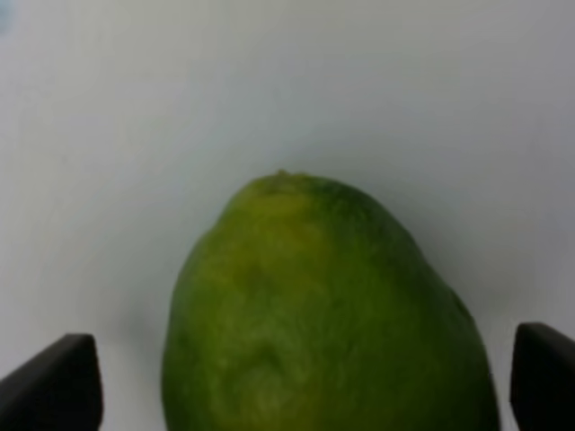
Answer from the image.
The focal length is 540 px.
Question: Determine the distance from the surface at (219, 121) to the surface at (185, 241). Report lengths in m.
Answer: 0.031

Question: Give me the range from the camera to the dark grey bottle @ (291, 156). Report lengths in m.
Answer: Dark grey bottle not visible

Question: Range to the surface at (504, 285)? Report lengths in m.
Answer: 0.143

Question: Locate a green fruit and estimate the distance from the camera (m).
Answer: (323, 313), 0.084 m

